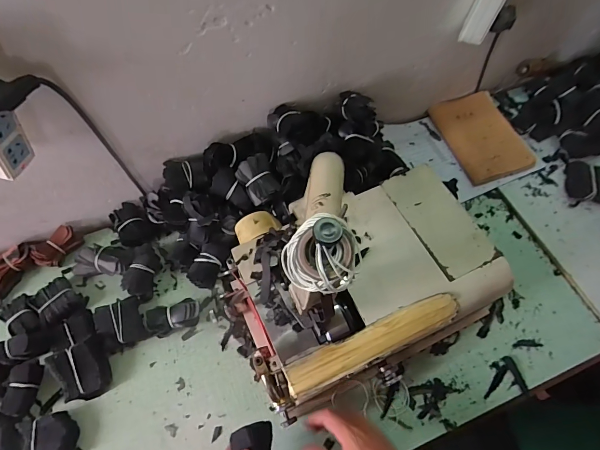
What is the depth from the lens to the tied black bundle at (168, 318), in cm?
57.2
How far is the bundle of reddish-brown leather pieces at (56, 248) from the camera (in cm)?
63.4
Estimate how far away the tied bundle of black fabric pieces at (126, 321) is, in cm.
57.3
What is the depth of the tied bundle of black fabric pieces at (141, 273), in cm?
61.4
